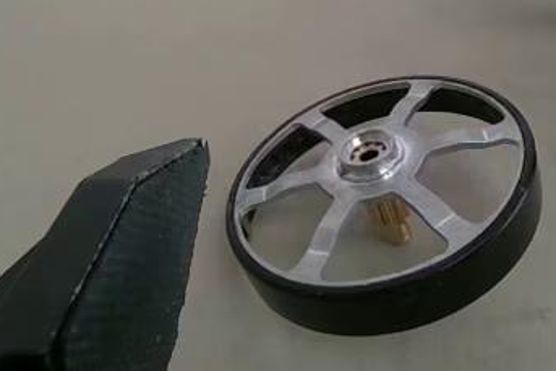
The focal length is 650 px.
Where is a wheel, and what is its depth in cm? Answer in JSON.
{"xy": [370, 167], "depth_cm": 16.3}
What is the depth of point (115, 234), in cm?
6.8
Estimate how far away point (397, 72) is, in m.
0.236
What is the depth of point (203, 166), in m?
0.100
